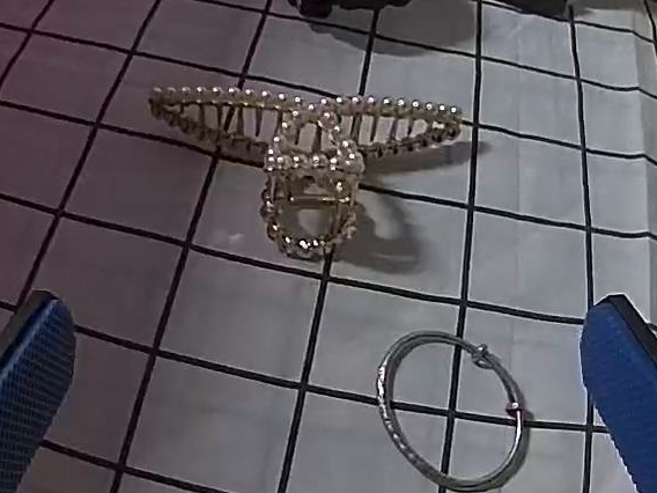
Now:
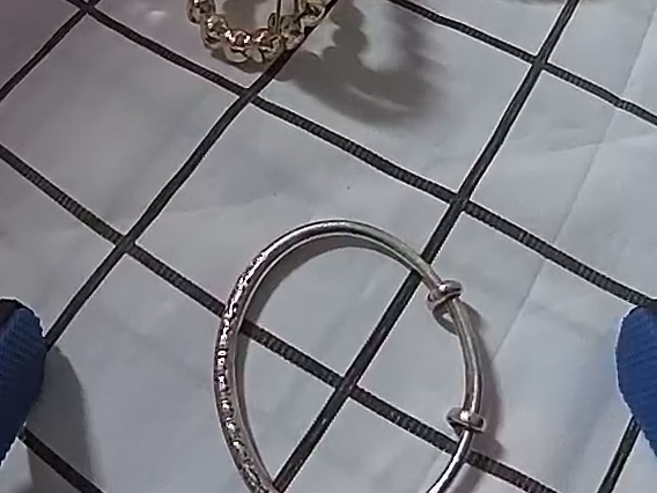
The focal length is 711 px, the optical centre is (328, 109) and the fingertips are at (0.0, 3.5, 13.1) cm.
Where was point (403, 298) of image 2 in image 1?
[457, 361]
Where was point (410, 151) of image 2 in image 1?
[425, 282]
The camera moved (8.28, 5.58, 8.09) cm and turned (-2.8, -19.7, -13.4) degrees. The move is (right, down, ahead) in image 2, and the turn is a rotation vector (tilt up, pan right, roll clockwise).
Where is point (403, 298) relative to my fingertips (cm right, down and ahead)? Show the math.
In image 1: (457, 361)
Lens distortion: large, but it has little effect on this depth
Corrected for the turn = (457, 361) rotated by (2.8, 19.7, 13.4) degrees = (662, 405)
Parallax in x = 662 - 403 = 259 px
Pixels from centre = 662 - 328 = 334 px
Depth = (focal length × move right - pixels from centre × move ahead) / parallax = (711 × 8.28 - 334 × 8.09) / 259 = (5887.08 - 2702.06) / 259 = 3185.02 / 259 = 12.3 cm
Right of the camera = (x - centre x) × depth / focal length = (403 - 328) × 12.3 / 711 = 1.3 cm
Down from the camera = (y - centre y) × depth / focal length = (298 - 109) × 12.3 / 711 = 3.3 cm
Offset = (right, down, depth) - fingertips = (1.3, 3.3, 12.3) - (0.0, 3.5, 13.1) = (1.3, -0.2, -0.8) cm
Would the fingertips close on that exact spot? yes
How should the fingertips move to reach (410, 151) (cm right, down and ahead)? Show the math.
In image 1: (425, 282)
Lens distortion: small
Corrected for the turn = (425, 282) rotated by (2.8, 19.7, 13.4) degrees = (647, 311)
Parallax in x = 647 - 410 = 237 px
Pixels from centre = 647 - 328 = 319 px
Depth = (focal length × move right - pixels from centre × move ahead) / parallax = (711 × 8.28 - 319 × 8.09) / 237 = (5887.08 - 2580.71) / 237 = 3306.37 / 237 = 14.0 cm
Right of the camera = (x - centre x) × depth / focal length = (410 - 328) × 14.0 / 711 = 1.6 cm
Down from the camera = (y - centre y) × depth / focal length = (151 - 109) × 14.0 / 711 = 0.8 cm
Offset = (right, down, depth) - fingertips = (1.6, 0.8, 14.0) - (0.0, 3.5, 13.1) = (1.6, -2.7, 0.9) cm
Would the fingertips close on that exact spot? no
